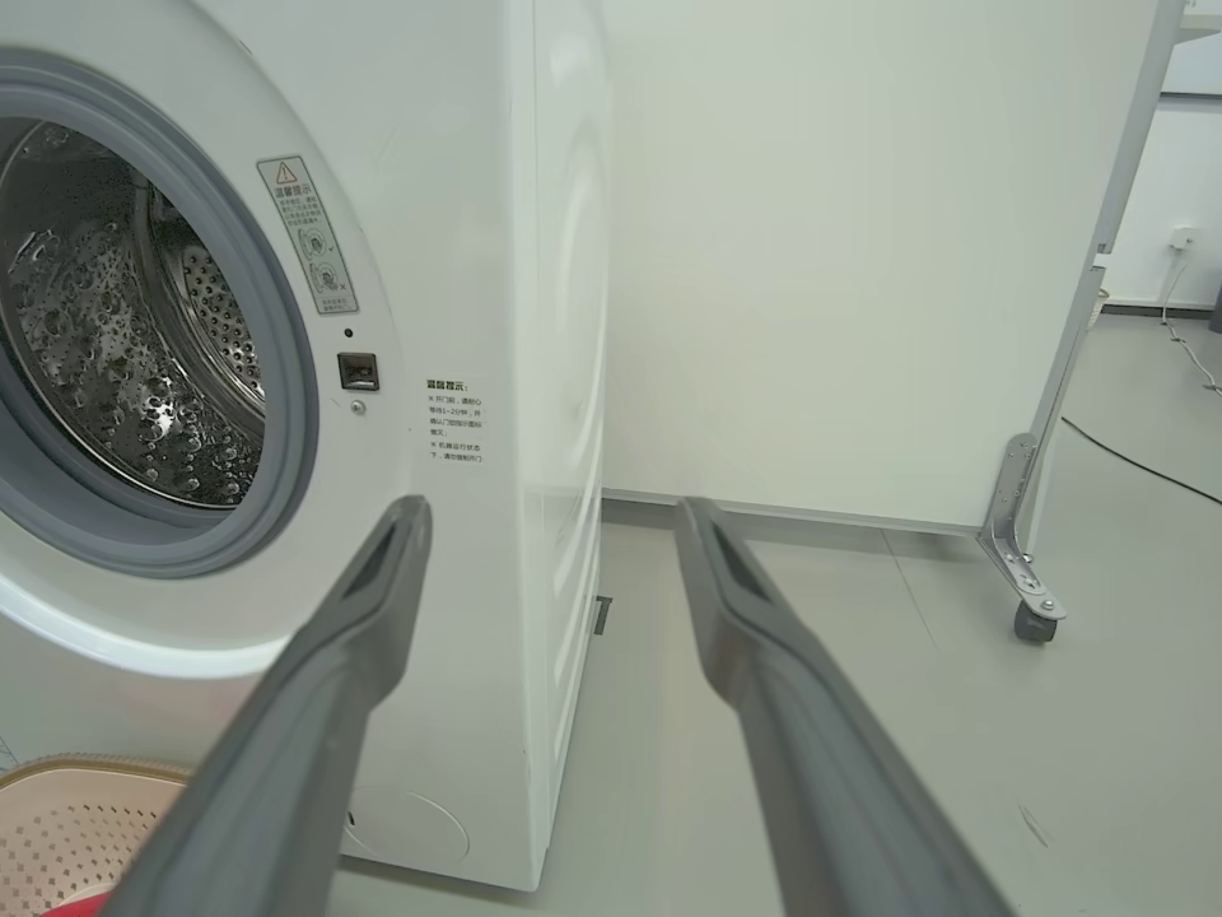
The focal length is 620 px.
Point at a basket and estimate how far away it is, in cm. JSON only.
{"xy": [55, 823], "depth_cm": 49.2}
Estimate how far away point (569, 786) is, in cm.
62.3
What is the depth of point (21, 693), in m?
0.51
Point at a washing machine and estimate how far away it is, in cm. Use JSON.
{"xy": [163, 252], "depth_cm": 73.1}
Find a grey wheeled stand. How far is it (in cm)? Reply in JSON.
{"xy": [1040, 613], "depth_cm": 77.4}
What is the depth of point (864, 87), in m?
0.70
